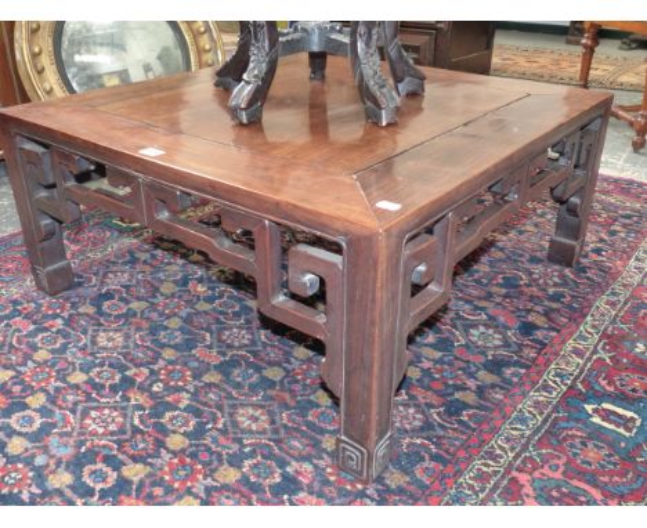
Say whether the gilt mirror frame sits closer to the lens than the dark wooden cabinet does. Write 1 for yes and 0 for no.
Answer: 1
Quick one: depth of the point at 216,172 (feet)? No need to be exact.
Answer: roughly 7 feet
depth check: the point at 574,318 vs the point at 499,418, which is farther
Answer: the point at 574,318
Let me know whether the point at 246,340 is farther from the camera than 5 feet. Write 1 for yes and 0 for no.
Answer: 1
